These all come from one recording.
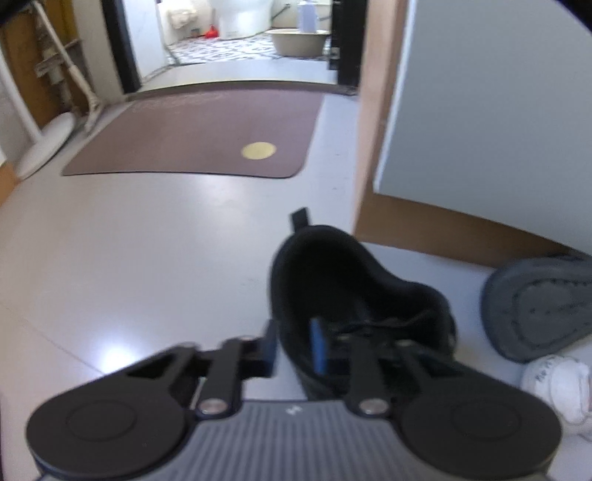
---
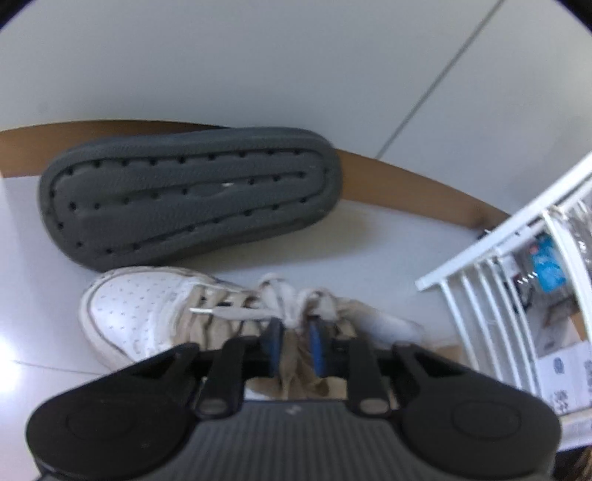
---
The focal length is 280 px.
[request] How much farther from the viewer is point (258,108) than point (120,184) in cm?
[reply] approximately 6.2 cm
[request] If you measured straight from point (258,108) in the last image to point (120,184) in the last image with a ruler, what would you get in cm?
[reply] approximately 15.3 cm
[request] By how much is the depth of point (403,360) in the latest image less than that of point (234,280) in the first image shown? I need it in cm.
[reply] 21.2 cm
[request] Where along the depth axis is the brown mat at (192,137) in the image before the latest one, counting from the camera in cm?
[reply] approximately 46.6 cm
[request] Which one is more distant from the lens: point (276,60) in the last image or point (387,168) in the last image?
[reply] point (387,168) in the last image
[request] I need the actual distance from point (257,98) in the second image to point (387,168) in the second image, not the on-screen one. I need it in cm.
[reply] approximately 21.1 cm
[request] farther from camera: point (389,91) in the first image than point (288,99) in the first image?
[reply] no
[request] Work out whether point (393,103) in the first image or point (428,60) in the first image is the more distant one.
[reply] point (393,103) in the first image
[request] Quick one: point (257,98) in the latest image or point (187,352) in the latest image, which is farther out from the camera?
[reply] point (257,98) in the latest image
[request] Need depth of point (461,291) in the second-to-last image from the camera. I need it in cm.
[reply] approximately 28.4 cm
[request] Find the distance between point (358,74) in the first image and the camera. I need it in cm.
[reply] approximately 53.5 cm
